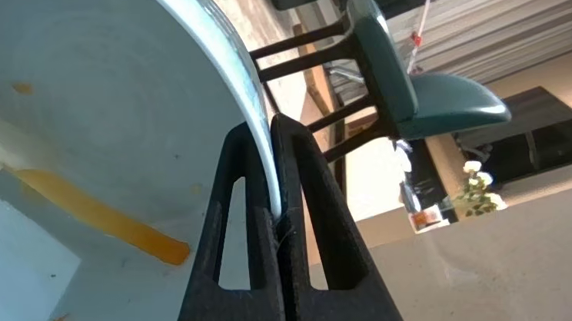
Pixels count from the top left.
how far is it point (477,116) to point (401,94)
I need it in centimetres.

My estimate is 21.4 cm.

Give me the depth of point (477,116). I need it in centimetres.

Roughly 138.0 cm.

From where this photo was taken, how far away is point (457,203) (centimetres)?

299.5 cm or so.

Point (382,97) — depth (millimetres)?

Point (382,97) sits about 1344 mm away.

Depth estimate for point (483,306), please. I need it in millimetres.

That's 570 mm.

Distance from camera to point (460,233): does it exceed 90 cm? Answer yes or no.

no

